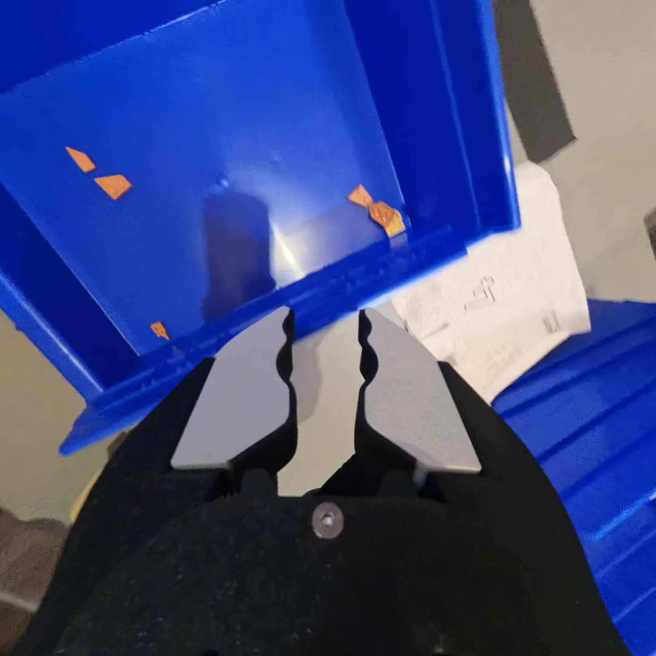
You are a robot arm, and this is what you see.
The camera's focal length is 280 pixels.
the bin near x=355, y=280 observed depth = 0.182 metres.
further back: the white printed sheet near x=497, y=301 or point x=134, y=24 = The white printed sheet near x=497, y=301.
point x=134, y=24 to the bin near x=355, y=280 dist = 0.207 metres.
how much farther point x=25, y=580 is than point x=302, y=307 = 1.042 metres.
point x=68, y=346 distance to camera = 0.177 metres.
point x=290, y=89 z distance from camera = 0.198 metres.
